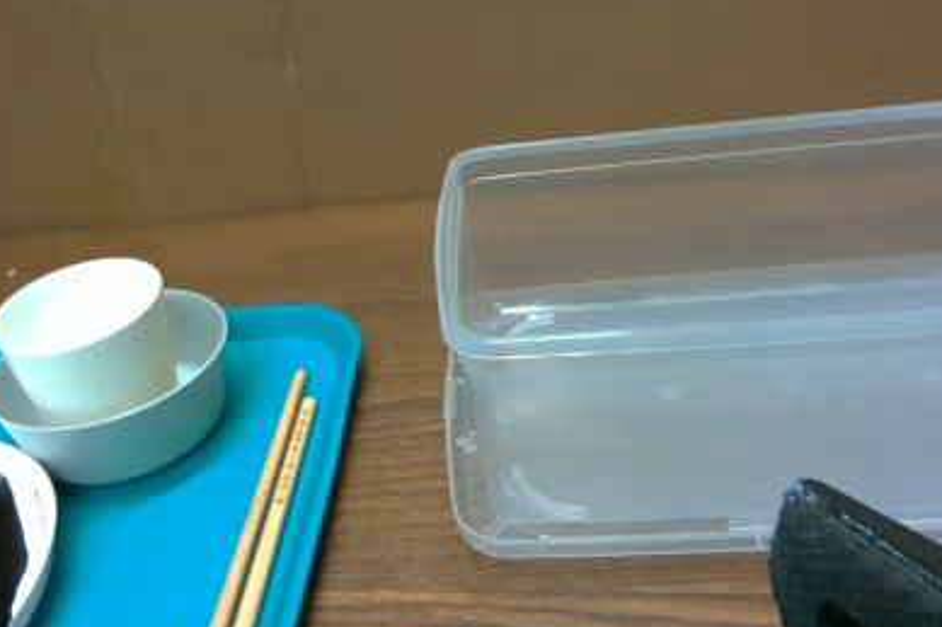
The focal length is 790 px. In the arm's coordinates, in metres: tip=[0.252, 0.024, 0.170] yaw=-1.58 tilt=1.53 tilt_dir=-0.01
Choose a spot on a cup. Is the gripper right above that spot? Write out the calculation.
Cup: at (78, 328)
Going straight down, the gripper lands: below the image
Gap right in the image ≈ -0.165 m
Gap up in the image ≈ 0.239 m
Image right, in the arm's axes = (cos(yaw), sin(yaw)) = (cos(-1.58), sin(-1.58)) = (-0.009, -1.000)
Image up, in the arm's axes = (-sin(yaw), cos(yaw)) = (1.000, -0.009)
Move = gap right × image right + gap up × image up = -0.165 × (-0.009, -1.000) + 0.239 × (1.000, -0.009) = (0.240, 0.163) m
Goal = tip + move = (0.252, 0.024) + (0.240, 0.163) = (0.492, 0.187) m
Length of the move = √(0.240² + 0.163²) = 0.290 m
Lined up (within 0.02 m)? 0.290 ≥ 0.02, so no
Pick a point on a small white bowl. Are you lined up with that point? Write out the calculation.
Small white bowl: at (117, 449)
Going straight down, the gripper lands: below the image
Gap right in the image ≈ -0.151 m
Gap up in the image ≈ 0.209 m
Image right, in the arm's axes = (cos(yaw), sin(yaw)) = (cos(-1.58), sin(-1.58)) = (-0.009, -1.000)
Image up, in the arm's axes = (-sin(yaw), cos(yaw)) = (1.000, -0.009)
Move = gap right × image right + gap up × image up = -0.151 × (-0.009, -1.000) + 0.209 × (1.000, -0.009) = (0.210, 0.149) m
Goal = tip + move = (0.252, 0.024) + (0.210, 0.149) = (0.462, 0.173) m
Length of the move = √(0.210² + 0.149²) = 0.257 m
Lined up (within 0.02 m)? 0.257 ≥ 0.02, so no
